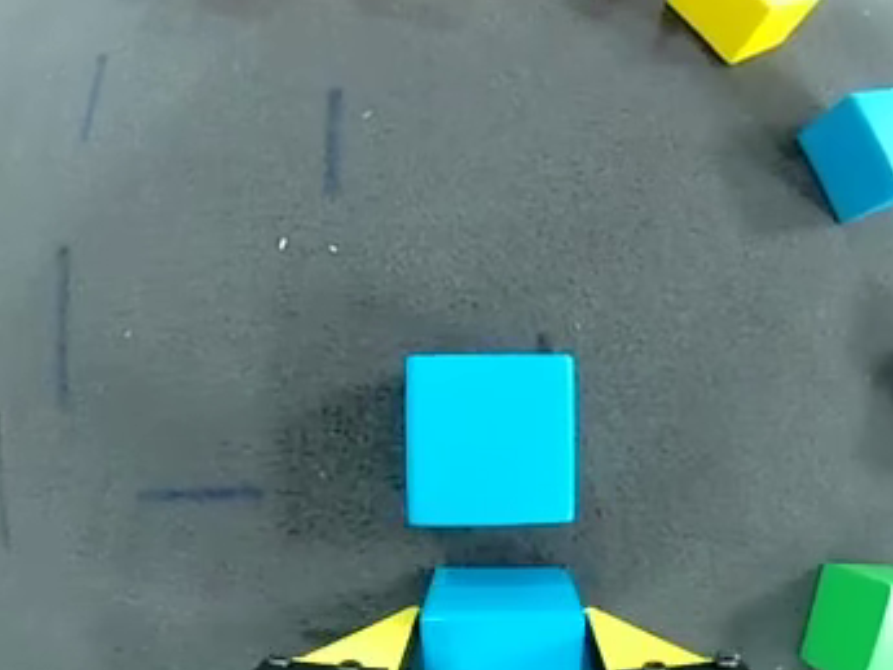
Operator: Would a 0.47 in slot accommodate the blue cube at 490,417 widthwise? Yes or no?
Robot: no
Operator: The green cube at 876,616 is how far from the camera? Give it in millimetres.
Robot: 105 mm
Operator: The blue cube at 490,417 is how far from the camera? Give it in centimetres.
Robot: 9.5 cm
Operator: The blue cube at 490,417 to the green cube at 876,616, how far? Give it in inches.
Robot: 4.3 in
